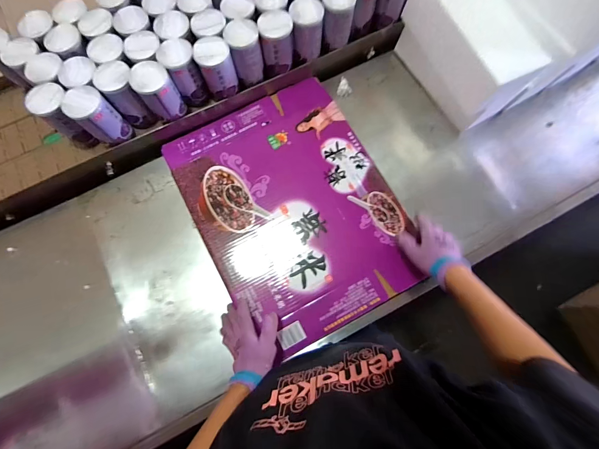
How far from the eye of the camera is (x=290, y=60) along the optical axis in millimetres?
610

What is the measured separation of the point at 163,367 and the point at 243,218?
0.302m

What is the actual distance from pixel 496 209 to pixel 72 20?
0.903 metres

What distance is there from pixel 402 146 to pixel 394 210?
0.177 meters

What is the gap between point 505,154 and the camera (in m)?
0.629

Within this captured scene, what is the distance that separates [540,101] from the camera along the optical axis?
0.686 metres

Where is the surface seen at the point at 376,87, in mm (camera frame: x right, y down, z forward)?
(179, -320, 687)

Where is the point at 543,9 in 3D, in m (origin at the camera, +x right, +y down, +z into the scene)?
(0.410, -0.362, 0.497)

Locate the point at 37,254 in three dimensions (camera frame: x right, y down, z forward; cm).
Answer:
(-51.6, 5.8, 58.2)

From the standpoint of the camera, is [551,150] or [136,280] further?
[551,150]

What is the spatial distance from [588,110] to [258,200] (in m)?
0.763

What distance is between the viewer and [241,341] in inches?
18.60

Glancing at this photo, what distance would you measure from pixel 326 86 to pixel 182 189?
1.265 ft

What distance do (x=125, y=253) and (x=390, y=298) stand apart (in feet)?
1.710

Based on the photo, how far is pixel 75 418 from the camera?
0.624 m

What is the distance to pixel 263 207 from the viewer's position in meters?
0.591

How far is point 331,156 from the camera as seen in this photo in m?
0.619

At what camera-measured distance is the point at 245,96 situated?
0.653 m

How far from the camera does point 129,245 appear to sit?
1.944 ft

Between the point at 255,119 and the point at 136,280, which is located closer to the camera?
the point at 136,280

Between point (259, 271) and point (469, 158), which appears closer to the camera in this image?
point (259, 271)
